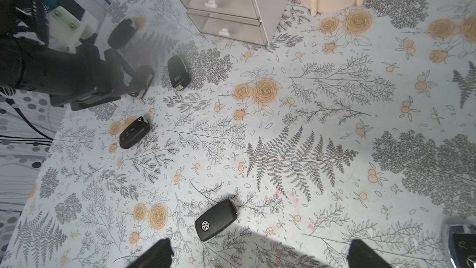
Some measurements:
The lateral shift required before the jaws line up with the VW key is 6.1 centimetres left.
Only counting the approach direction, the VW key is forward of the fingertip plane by 12.6 centimetres.
